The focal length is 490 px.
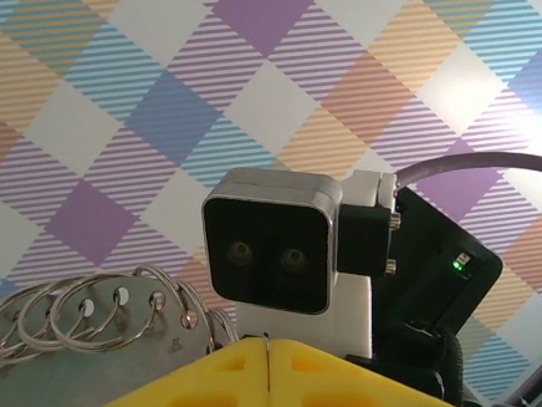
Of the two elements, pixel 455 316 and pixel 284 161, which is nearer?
pixel 455 316

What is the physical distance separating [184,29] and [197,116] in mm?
105

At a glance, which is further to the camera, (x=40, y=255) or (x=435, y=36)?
(x=40, y=255)

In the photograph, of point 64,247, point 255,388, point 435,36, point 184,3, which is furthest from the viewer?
point 64,247

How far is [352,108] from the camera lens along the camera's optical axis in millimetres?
624

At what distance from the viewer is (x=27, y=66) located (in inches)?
22.44

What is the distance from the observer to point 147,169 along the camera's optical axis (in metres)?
0.623

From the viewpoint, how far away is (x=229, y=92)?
60.3 cm

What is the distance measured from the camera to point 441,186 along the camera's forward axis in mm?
670

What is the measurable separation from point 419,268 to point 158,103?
1.480ft

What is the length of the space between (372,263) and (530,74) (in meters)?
0.593

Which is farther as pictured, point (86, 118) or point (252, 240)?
point (86, 118)

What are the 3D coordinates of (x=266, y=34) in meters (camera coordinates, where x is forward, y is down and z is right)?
(0.585, -0.206, -0.005)

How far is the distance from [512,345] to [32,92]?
77.4 centimetres

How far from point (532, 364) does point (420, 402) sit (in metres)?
0.843

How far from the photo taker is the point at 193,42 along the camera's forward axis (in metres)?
0.580

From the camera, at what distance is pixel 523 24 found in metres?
0.608

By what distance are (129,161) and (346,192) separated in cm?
49.5

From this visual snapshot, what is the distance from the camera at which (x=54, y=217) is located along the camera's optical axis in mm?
629

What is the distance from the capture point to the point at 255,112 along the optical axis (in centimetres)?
61.4

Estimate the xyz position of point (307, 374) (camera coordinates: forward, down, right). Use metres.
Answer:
(0.077, 0.026, 0.006)

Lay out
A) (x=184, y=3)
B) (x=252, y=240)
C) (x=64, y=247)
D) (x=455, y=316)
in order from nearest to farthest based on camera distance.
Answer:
(x=252, y=240), (x=455, y=316), (x=184, y=3), (x=64, y=247)

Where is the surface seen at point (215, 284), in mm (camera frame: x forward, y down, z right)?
(166, 27, -19)
